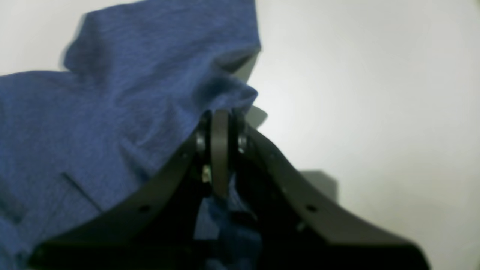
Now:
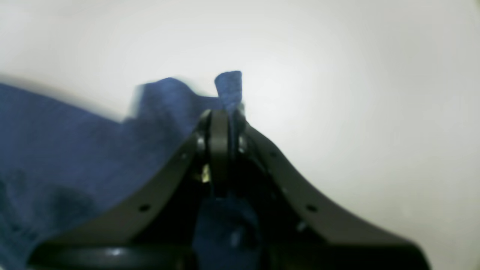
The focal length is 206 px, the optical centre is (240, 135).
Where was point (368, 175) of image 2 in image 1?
hidden
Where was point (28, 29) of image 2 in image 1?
out of view
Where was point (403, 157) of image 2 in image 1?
hidden
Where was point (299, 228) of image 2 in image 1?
on the gripper
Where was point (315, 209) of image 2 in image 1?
on the gripper
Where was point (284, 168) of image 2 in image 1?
on the gripper
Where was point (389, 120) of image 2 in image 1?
hidden
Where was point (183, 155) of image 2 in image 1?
on the gripper
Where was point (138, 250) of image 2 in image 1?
on the gripper
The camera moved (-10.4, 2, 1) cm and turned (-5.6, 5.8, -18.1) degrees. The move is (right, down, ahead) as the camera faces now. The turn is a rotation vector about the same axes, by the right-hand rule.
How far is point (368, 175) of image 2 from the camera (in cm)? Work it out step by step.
Match in image 1: hidden, so can't triangulate
Estimated depth: about 15.3 cm
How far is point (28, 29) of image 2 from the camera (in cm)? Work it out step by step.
Match in image 1: out of view, so can't triangulate
Estimated depth: about 17.0 cm
